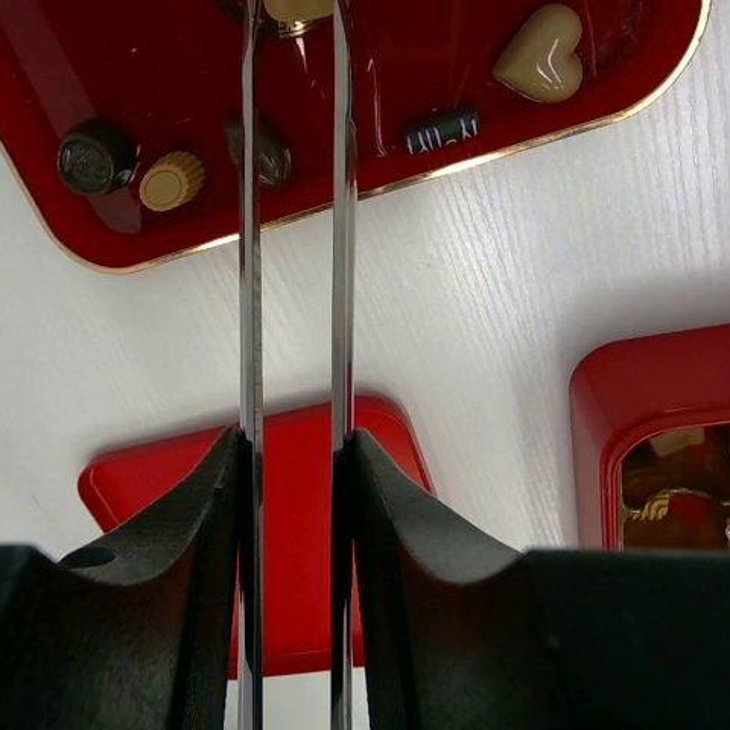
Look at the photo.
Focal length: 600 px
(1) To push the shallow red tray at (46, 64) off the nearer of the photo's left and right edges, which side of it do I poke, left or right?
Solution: right
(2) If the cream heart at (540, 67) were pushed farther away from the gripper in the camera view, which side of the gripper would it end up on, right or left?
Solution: right
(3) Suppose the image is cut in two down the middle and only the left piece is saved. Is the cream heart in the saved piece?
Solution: no
